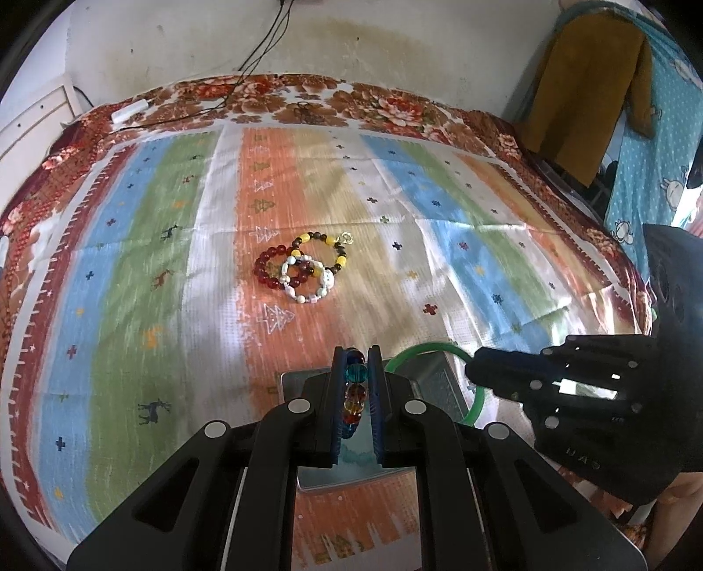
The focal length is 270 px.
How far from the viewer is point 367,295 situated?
336 millimetres

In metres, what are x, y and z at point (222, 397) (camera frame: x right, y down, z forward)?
(-0.125, 0.100, 0.216)

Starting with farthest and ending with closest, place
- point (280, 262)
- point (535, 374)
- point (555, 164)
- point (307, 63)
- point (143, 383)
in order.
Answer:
point (555, 164) > point (307, 63) > point (280, 262) > point (143, 383) > point (535, 374)

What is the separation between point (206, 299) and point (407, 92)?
1127 mm

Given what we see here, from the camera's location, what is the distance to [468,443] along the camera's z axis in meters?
0.07

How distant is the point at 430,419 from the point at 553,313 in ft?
1.56

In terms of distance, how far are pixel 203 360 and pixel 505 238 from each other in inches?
22.89

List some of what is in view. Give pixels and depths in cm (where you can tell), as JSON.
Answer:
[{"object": "bed", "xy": [131, 272], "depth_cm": 26.1}, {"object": "mustard garment", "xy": [576, 92]}, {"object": "stained plaster wall", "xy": [395, 52]}]

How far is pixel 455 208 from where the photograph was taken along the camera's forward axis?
0.52 m

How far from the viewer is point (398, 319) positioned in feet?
1.06

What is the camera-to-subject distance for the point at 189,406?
19.9cm

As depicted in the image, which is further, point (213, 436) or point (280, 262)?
point (280, 262)

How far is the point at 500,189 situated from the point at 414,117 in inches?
16.73

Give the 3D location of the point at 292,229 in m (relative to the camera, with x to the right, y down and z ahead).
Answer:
(-0.092, -0.087, 0.376)

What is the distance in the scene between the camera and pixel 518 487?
43 mm

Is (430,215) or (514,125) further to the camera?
(514,125)

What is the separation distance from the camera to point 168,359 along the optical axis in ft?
0.71

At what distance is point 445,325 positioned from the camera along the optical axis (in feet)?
1.07
